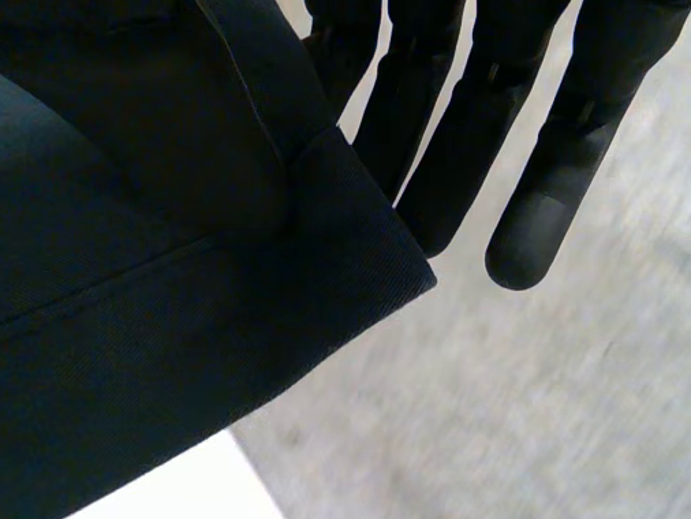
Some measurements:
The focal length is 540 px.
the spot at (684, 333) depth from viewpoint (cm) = 56.1
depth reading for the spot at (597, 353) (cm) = 58.6
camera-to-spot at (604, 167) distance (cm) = 60.2
